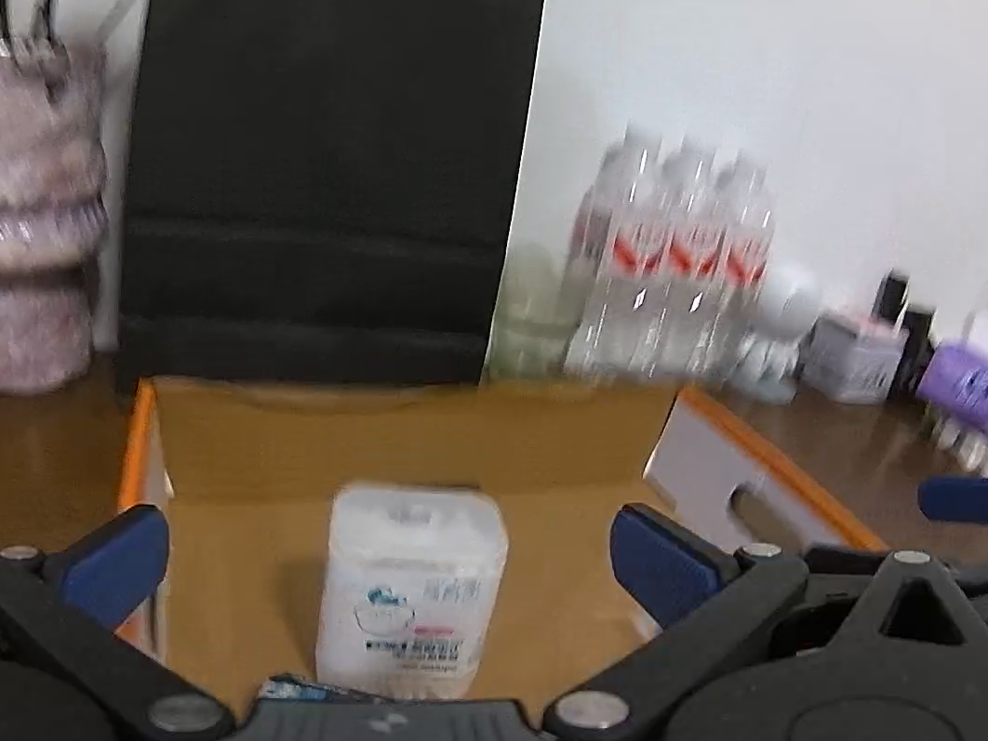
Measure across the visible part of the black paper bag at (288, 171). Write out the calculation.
Real size ≈ 25.1 cm
Endpoints: (130, 151), (513, 201)
Apparent size = √((513 − 130)² + (201 − 151)²) = 386 px
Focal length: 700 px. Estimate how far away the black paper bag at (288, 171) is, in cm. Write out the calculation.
Distance = focal length × real size ÷ apparent size = 700 × 25.1 ÷ 386 = 45.5 cm
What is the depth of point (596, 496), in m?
0.429
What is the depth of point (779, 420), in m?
0.581
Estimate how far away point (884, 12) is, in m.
0.561
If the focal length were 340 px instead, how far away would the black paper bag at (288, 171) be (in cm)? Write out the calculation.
Distance = focal length × real size ÷ apparent size = 340 × 25.1 ÷ 386 = 22.1 cm
